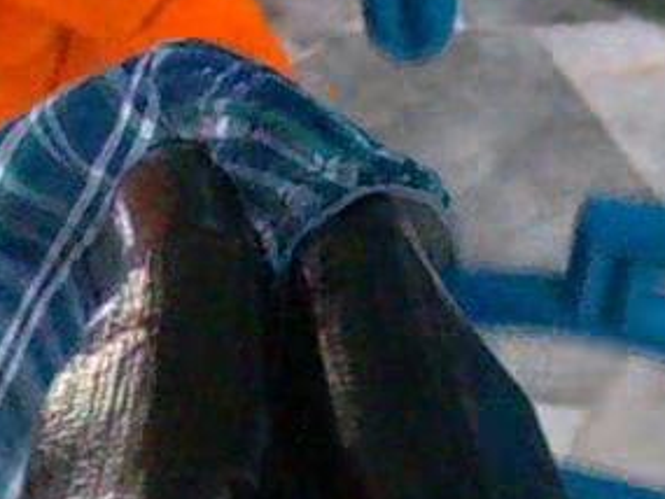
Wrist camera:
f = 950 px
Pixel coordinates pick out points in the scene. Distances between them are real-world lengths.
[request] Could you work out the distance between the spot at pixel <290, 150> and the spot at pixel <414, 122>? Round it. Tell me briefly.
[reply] About 95 centimeters apart.
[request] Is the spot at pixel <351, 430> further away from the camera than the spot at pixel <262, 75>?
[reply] nope
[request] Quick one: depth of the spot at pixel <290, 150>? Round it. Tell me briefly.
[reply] Around 9 centimeters.
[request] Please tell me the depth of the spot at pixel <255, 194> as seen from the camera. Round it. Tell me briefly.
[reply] Maybe 9 centimeters.
